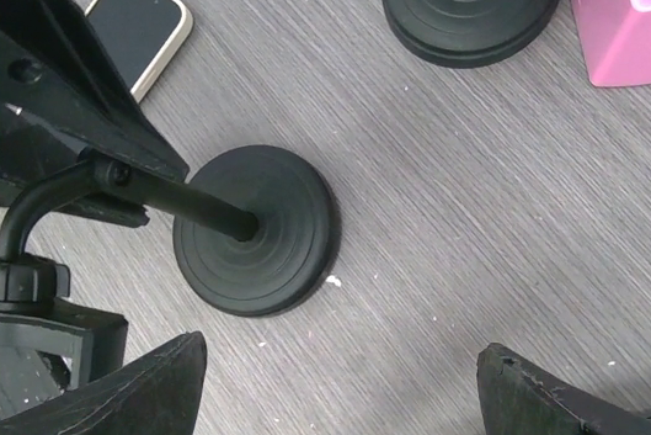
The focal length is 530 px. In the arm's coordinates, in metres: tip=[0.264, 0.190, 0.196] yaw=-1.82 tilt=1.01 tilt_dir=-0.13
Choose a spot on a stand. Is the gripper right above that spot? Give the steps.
Stand: at (256, 231)
Spot straight below the gripper: (403, 352)
Error right in the image ≈ -0.091 m
Error up in the image ≈ 0.077 m
Image right, in the arm's axes = (cos(yaw), sin(yaw)) = (cos(-1.82), sin(-1.82)) = (-0.247, -0.969)
Image up, in the arm's axes = (-sin(yaw), cos(yaw)) = (0.969, -0.247)
Move = error right × image right + error up × image up = -0.091 × (-0.247, -0.969) + 0.077 × (0.969, -0.247) = (0.097, 0.069) m
Goal = tip + move = (0.264, 0.190) + (0.097, 0.069) = (0.361, 0.259) m
Length of the move = √(0.097² + 0.069²) = 0.119 m
Lined up (within 0.02 m)? 0.119 ≥ 0.02, so no
